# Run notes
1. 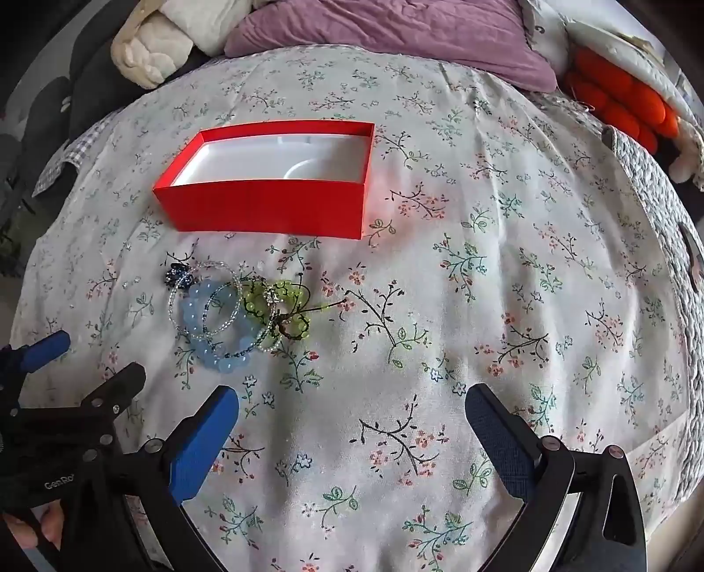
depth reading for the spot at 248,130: 199 mm
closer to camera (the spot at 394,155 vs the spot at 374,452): The spot at 374,452
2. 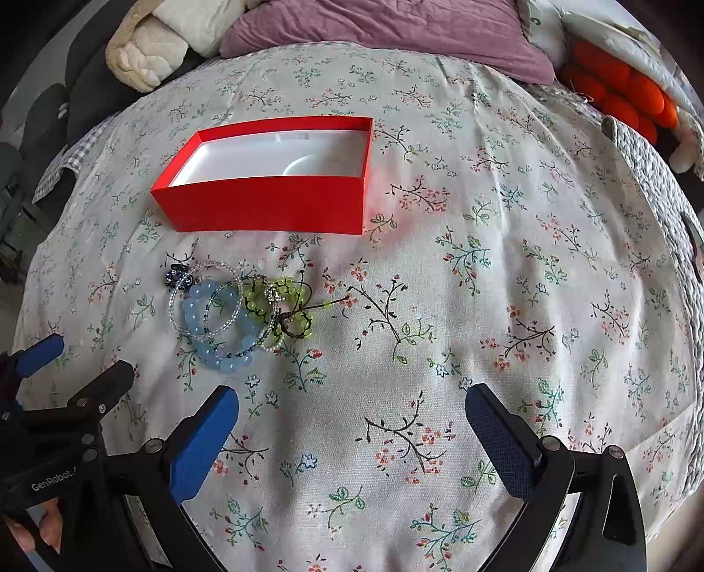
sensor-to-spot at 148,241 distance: 206 mm
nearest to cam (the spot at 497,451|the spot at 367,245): The spot at 497,451
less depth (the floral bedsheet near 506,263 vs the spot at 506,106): The floral bedsheet near 506,263
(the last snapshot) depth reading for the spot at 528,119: 254 mm
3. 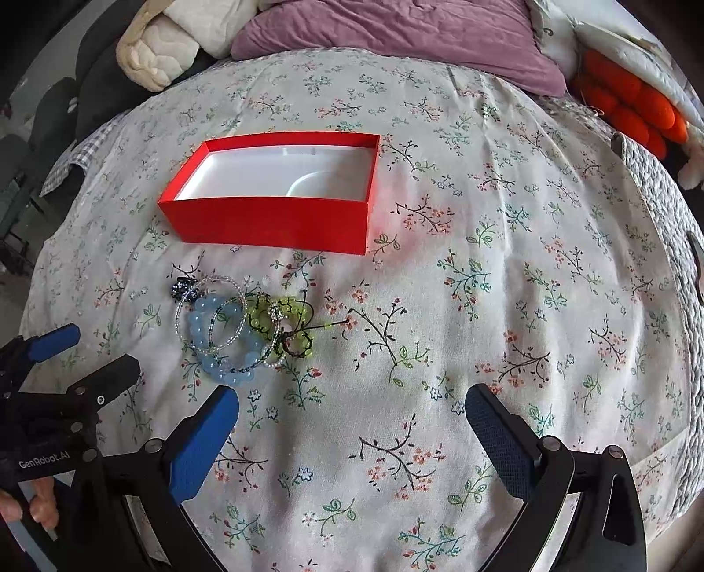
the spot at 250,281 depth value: 201 mm
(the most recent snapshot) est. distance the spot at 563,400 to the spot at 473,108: 377 mm
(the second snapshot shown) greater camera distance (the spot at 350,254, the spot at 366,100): The spot at 366,100
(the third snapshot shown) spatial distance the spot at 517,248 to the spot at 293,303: 201 mm
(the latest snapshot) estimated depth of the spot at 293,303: 193 mm
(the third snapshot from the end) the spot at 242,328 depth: 166 mm
